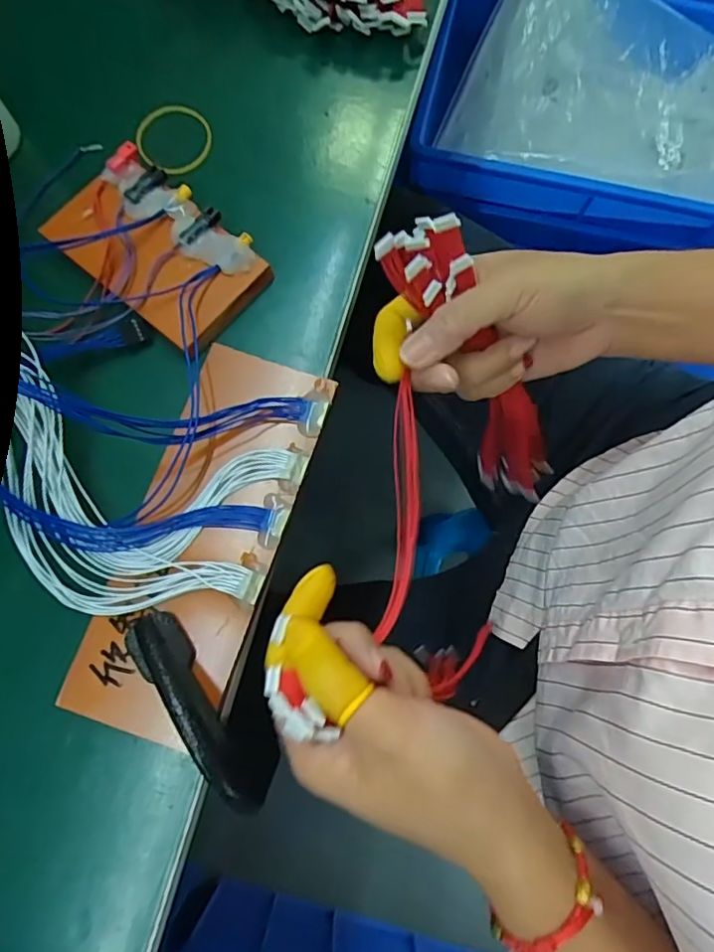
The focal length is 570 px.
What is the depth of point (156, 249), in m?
0.316
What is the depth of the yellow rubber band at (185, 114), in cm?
35.8
